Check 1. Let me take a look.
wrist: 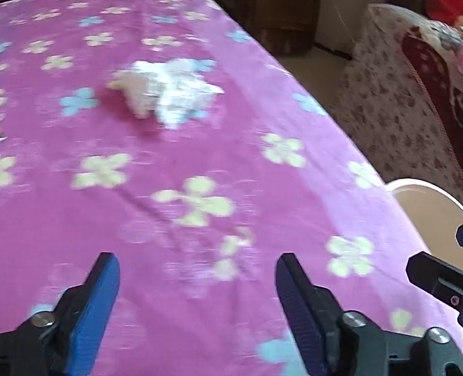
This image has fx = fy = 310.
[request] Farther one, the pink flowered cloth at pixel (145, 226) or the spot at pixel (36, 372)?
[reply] pink flowered cloth at pixel (145, 226)
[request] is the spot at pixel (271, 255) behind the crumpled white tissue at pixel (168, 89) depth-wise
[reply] No.
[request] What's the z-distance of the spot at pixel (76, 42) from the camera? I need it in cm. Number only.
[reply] 32.2
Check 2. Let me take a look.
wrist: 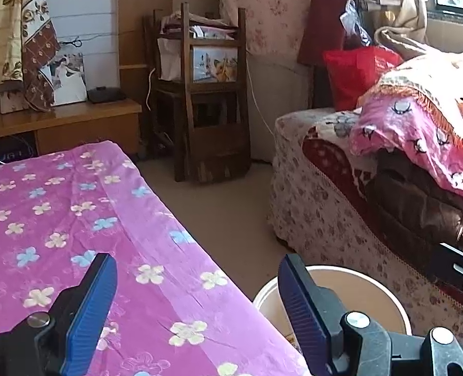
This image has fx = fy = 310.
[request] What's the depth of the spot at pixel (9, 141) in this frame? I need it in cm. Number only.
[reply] 119.6
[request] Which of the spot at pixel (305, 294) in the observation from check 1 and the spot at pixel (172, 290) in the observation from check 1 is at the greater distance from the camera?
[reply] spot at pixel (172, 290) in the observation from check 1
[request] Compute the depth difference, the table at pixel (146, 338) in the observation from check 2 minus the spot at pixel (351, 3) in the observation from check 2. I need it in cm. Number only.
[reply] -83.6
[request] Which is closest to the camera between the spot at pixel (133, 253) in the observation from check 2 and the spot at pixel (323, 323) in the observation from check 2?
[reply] spot at pixel (323, 323) in the observation from check 2
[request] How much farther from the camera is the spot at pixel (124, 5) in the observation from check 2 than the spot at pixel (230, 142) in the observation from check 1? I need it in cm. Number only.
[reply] 122.1
